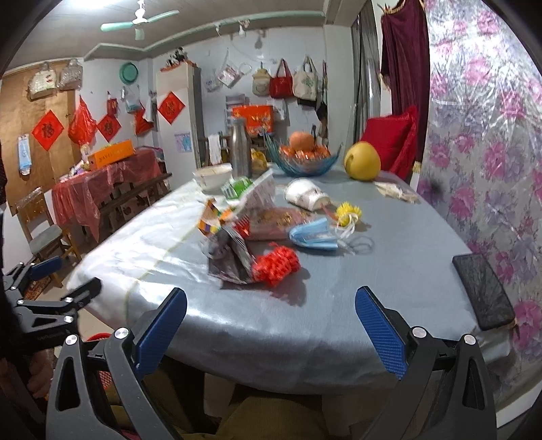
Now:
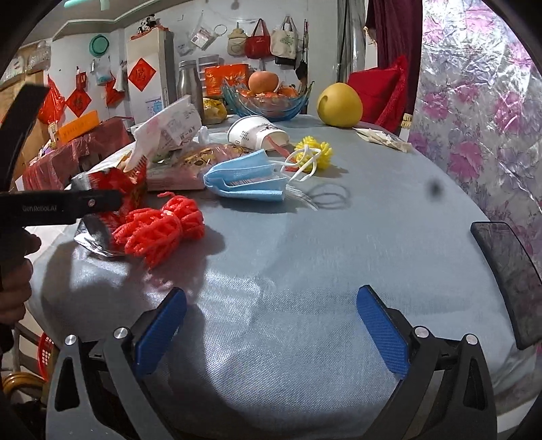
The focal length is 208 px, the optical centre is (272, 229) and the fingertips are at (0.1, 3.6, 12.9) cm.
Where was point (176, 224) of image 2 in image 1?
[288, 263]
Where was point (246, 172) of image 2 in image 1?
[316, 233]
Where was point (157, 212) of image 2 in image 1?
[278, 255]
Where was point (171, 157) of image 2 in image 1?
[252, 212]
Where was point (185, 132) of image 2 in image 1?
[266, 196]
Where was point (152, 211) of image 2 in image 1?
[276, 255]
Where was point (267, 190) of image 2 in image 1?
[328, 244]
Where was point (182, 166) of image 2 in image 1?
[272, 224]
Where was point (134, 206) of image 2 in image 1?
[247, 249]
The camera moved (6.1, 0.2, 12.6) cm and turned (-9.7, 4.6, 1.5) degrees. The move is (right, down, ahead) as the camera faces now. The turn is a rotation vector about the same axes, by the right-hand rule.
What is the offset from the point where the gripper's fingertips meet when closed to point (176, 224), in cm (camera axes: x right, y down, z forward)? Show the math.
Same point in image 1: (288, 263)
Lens distortion: too large to triangulate
Estimated depth: about 12.2 cm
Right of the camera: about -6.1 cm
Down from the camera: about -0.3 cm
Offset = (right, down, depth) - fingertips = (-6.1, -0.3, 12.2) - (0.1, 3.6, 12.9) = (-6.2, -3.9, -0.7) cm
Is that point where the fingertips would close? no
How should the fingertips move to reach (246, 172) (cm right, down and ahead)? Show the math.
Same point in image 1: (316, 233)
Lens distortion: small
Without the rotation = (316, 233) rotated by (9.7, -4.6, -1.5) degrees = (299, 197)
Parallax in x = 299 - 246 = 53 px
Pixels from centre = 299 - 272 = 27 px
Depth = (focal length * move right - pixels from centre * move ahead) / parallax = (208 * 6.1 - 27 * 12.6) / 53 = (1268.8 - 340.2) / 53 = 928.6 / 53 = 17.5 cm
Right of the camera: about -2.3 cm
Down from the camera: about -4.9 cm
Offset = (right, down, depth) - fingertips = (-2.3, -4.9, 17.5) - (0.1, 3.6, 12.9) = (-2.4, -8.5, 4.6) cm
Is that point where the fingertips would close? no
